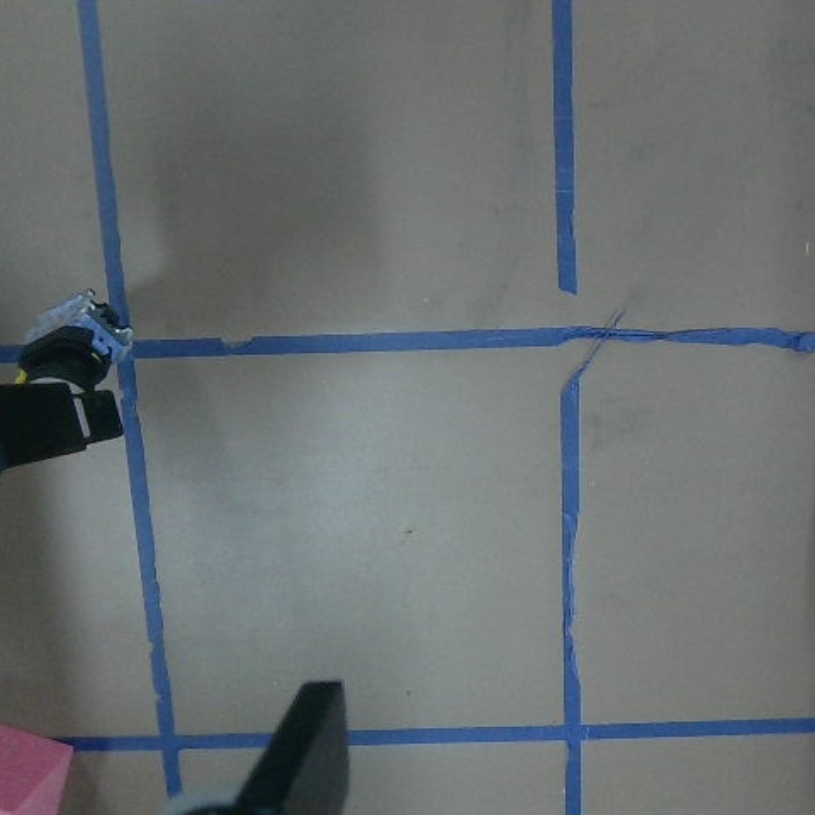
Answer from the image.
| gripper-frame vertical shift to the pink cube at (21,768) | Down by 7.1 inches. |
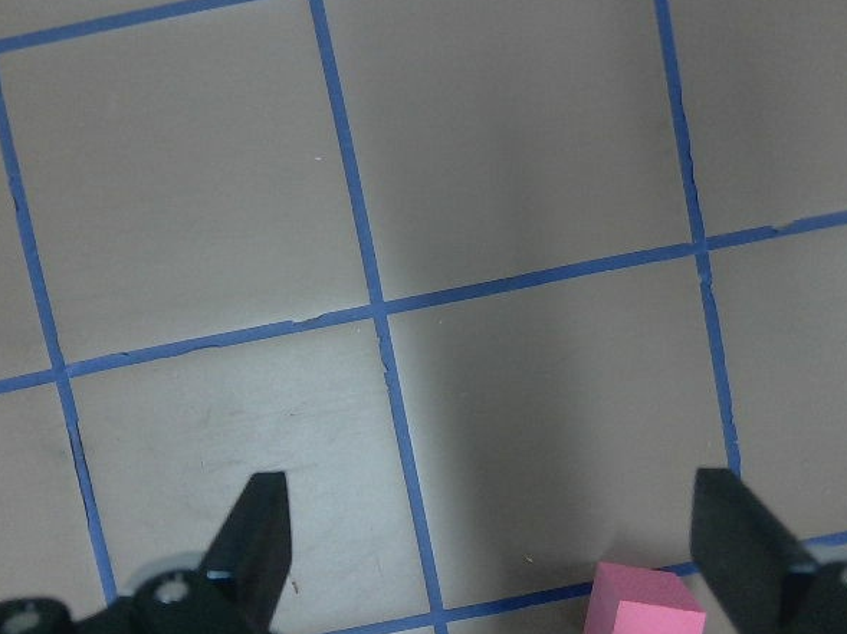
| gripper-frame vertical shift to the pink cube at (646,621) | Down by 8.6 inches. |
